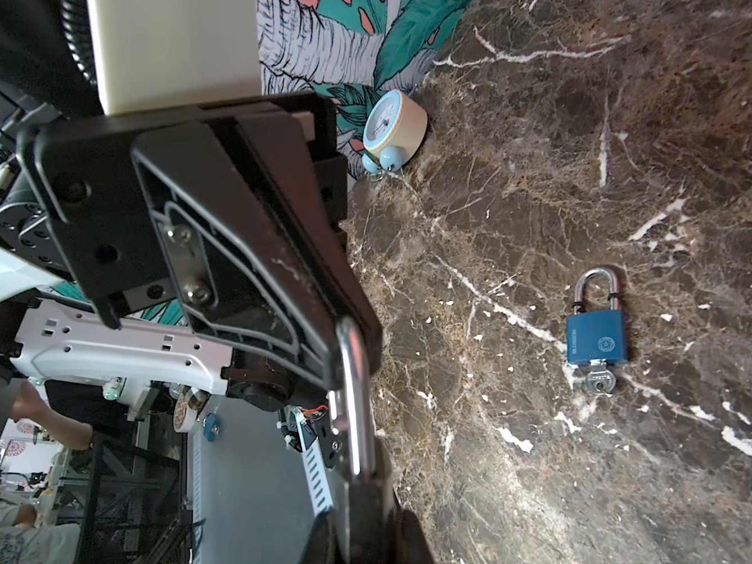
The length of the padlock at pixel 596,340 is about 3 inches.
